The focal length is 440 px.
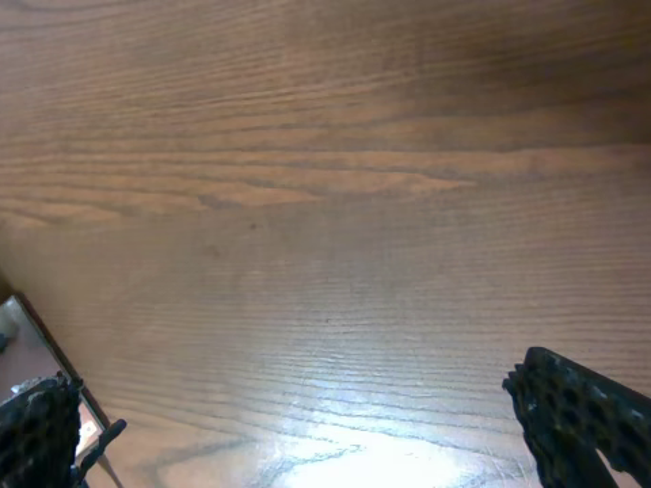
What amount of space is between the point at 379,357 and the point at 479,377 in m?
0.065

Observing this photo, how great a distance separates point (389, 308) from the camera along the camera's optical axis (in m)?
0.314

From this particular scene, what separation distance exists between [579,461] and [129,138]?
1.274ft

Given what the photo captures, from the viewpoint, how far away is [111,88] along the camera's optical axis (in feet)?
1.257

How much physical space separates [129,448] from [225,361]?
4.74 inches

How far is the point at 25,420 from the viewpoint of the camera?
0.072 meters

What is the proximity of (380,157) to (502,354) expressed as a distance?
15.5 cm

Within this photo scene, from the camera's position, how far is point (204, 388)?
13.53 inches

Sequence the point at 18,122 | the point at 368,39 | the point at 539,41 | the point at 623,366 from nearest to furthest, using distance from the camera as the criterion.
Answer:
the point at 623,366
the point at 539,41
the point at 368,39
the point at 18,122

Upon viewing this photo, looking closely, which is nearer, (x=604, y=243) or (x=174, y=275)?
(x=604, y=243)

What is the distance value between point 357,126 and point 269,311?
15.3 cm

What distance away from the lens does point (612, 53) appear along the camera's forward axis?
0.293 meters

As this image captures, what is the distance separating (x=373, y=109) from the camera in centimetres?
32.5

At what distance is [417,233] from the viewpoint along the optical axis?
31.3cm

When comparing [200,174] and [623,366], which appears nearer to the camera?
[623,366]

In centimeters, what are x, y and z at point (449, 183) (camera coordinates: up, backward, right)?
(4.1, -31.0, 8.4)

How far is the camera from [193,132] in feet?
1.181

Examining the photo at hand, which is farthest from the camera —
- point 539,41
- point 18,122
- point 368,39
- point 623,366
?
point 18,122

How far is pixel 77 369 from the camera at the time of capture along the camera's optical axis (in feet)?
1.228

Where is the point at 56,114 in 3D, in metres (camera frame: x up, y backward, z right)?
(0.125, -0.398, -0.259)

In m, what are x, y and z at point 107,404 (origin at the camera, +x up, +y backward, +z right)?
(-0.140, -0.365, -0.190)

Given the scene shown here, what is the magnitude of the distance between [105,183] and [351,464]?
1.014ft
